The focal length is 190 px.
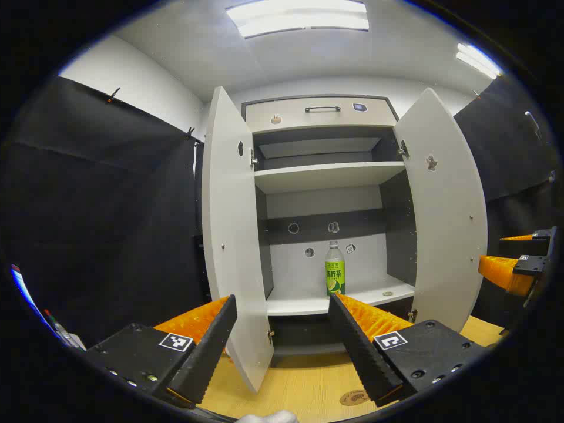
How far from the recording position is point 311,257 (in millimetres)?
780

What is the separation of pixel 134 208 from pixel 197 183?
555 millimetres

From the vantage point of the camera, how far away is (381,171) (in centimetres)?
57.5

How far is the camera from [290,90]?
1666mm

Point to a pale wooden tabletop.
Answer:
(295,382)

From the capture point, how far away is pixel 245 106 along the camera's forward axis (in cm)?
58.0

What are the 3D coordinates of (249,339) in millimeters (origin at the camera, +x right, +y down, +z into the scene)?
(-74, 321, 327)

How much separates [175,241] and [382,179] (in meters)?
1.152

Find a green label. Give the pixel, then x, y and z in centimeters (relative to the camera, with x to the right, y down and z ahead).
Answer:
[335,269], at (17.0, 21.1, 57.0)

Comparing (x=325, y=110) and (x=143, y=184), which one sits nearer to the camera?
(x=325, y=110)

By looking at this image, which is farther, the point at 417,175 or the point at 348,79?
the point at 348,79

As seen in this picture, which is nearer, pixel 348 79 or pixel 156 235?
pixel 156 235

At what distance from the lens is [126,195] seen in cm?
71.4

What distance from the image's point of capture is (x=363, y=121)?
52.7 cm

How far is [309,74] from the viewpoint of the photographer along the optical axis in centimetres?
161.3

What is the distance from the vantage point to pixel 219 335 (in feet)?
0.307

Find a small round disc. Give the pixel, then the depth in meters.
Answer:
[388,293], 0.518 meters

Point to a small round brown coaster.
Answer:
(353, 398)

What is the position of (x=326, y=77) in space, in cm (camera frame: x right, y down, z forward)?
(49.6, -174.0, 160.3)

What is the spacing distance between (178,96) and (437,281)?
2433 millimetres

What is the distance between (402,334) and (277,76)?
2.390 metres
